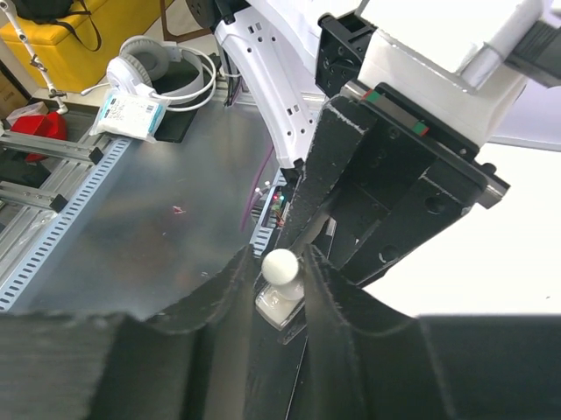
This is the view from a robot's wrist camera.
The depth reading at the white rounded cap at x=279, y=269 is 0.142 metres.
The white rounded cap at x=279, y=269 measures 0.015 metres across.
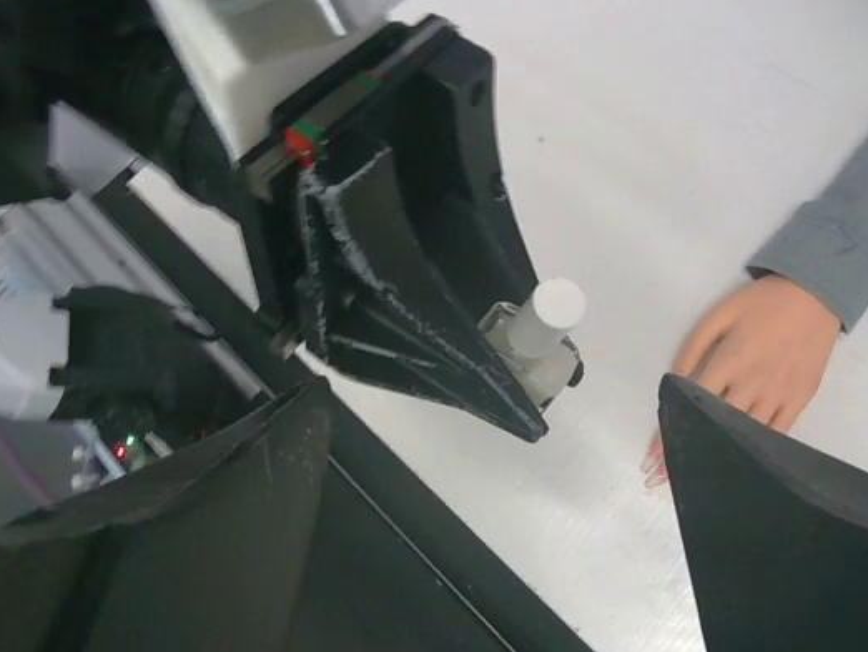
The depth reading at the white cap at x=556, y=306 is 0.180 metres.
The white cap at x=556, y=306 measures 0.014 metres across.
